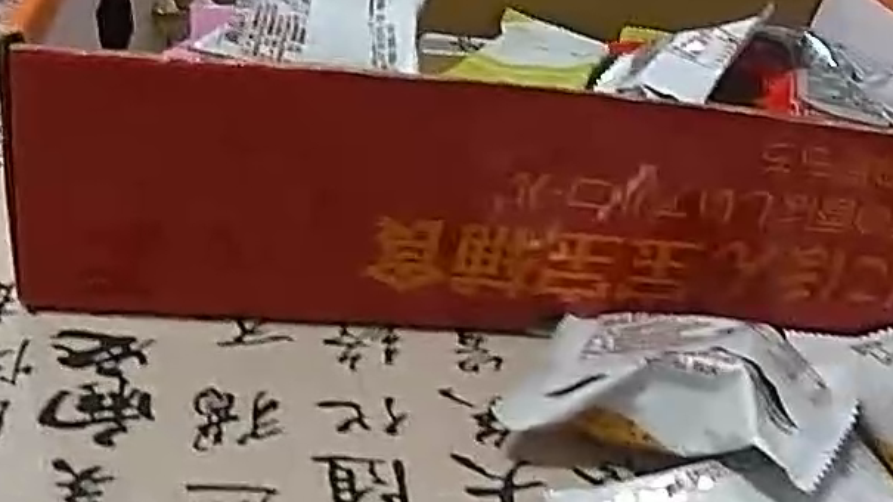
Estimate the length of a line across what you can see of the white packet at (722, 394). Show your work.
True span ≈ 7.3 cm
Edge pixels: (547, 360), (853, 420)
Span in the image = √((853 - 547)² + (420 - 360)²) = 312 px
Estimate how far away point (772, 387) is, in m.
0.226
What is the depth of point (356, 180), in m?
0.255
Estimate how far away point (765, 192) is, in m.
0.269
